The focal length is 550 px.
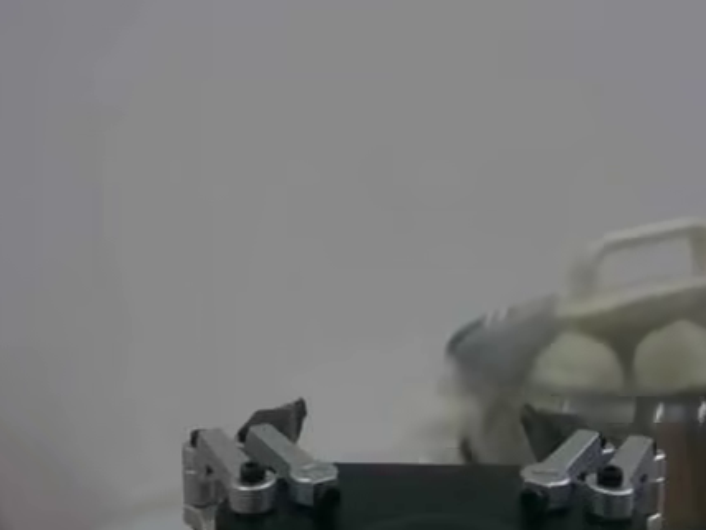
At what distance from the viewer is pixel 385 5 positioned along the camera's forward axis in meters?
0.68

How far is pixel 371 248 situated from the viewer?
715mm

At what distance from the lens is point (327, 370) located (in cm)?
73.5

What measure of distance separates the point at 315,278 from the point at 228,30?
1.062 ft

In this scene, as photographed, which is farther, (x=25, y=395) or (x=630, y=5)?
(x=25, y=395)

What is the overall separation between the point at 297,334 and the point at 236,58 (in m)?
0.36

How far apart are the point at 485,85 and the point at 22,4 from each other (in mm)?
573

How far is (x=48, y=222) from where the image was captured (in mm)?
722

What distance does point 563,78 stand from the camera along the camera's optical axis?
686mm

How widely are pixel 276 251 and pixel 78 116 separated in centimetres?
29.4

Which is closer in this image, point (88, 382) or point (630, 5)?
point (630, 5)

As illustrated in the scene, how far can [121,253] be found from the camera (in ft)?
2.38

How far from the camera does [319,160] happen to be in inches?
27.74

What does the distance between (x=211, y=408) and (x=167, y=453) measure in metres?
0.09

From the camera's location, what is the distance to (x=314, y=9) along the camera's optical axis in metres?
0.69

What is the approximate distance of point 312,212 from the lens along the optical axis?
71.2 cm

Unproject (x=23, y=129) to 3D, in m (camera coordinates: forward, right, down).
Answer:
(0.710, -0.407, -0.167)

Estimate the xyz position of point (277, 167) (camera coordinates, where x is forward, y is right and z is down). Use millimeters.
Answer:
(707, -94, -123)

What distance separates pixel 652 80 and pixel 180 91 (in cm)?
60.0

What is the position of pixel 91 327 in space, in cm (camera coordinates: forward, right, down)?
(73.8, -34.3, 8.3)
